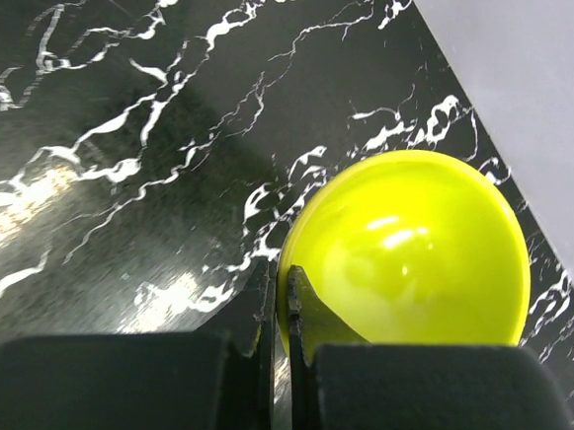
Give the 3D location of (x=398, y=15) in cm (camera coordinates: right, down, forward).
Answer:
(8.6, -15.3, 29.6)

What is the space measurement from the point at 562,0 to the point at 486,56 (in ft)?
0.22

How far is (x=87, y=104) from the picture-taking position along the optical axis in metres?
0.24

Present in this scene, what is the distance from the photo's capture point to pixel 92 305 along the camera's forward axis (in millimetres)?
252

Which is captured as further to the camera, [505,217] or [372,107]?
[372,107]

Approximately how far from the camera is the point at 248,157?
272mm

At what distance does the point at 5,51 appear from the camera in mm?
221

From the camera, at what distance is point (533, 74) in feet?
0.87

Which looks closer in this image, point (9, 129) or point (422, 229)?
point (422, 229)

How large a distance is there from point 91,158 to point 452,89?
0.28 metres

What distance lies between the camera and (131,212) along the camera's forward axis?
25.3cm

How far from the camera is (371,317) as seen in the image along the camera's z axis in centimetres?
19.2

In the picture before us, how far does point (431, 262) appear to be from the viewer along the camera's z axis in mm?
185

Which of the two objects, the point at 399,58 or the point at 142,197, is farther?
the point at 399,58

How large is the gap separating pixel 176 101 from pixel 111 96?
0.129 ft

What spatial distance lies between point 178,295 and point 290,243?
0.16m

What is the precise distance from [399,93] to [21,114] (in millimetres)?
260

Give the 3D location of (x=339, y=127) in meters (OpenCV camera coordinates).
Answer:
(0.040, -0.066, 0.292)

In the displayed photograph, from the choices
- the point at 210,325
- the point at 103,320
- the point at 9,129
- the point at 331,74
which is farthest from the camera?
the point at 331,74

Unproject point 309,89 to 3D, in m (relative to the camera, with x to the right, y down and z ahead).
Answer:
(0.016, -0.091, 0.281)

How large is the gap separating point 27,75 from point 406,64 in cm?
26.0

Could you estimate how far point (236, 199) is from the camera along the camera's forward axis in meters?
0.27

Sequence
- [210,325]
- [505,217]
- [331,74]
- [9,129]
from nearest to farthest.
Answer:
[210,325] → [505,217] → [9,129] → [331,74]
